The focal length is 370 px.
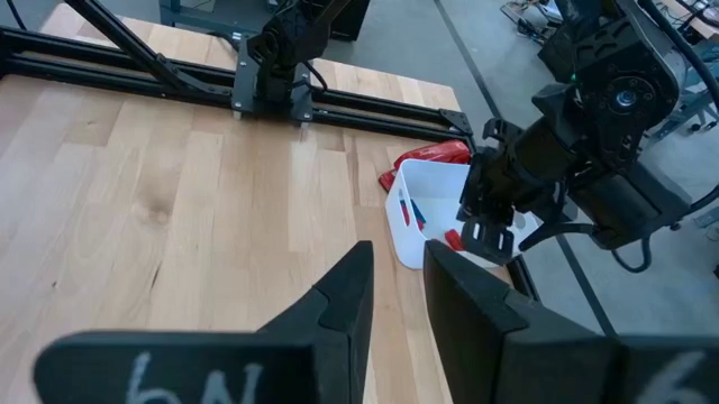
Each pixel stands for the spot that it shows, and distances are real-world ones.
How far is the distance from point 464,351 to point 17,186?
52.3 cm

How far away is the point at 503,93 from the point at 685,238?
154.6cm

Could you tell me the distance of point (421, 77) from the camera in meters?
2.487

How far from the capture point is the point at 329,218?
0.515 meters

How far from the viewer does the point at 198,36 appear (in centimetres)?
66.1

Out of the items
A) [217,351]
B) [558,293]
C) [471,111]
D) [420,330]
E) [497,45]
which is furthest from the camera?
[497,45]

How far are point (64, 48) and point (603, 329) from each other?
2.101 meters

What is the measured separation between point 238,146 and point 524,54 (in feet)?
11.748

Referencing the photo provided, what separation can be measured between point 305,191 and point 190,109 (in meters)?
0.220

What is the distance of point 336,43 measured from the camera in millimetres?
2418

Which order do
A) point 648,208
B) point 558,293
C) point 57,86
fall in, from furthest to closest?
point 558,293
point 57,86
point 648,208

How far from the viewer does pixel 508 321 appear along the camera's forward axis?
64 millimetres

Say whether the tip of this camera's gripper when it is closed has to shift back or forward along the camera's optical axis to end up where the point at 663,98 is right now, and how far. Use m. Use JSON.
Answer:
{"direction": "forward", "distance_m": 0.150}

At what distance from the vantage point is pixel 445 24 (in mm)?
3220

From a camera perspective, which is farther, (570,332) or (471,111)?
(471,111)

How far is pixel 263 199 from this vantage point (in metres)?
0.500

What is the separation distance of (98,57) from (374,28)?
2463 millimetres

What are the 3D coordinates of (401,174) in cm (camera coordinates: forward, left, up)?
(50.3, -5.9, 3.6)

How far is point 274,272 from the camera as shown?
441mm

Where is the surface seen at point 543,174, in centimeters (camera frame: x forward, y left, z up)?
(34.6, -17.6, 2.5)

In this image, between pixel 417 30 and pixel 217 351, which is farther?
pixel 417 30

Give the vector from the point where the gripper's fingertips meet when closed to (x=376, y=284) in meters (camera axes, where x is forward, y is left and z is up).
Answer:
(0.366, -0.013, -0.090)

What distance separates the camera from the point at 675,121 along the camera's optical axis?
3.188 metres

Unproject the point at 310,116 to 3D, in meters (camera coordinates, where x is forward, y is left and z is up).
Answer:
(0.595, 0.079, 0.138)

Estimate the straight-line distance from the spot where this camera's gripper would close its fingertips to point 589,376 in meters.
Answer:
0.070

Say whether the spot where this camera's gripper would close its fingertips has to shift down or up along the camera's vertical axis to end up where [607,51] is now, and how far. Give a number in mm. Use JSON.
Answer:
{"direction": "up", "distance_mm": 130}

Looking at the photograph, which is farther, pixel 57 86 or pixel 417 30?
pixel 417 30
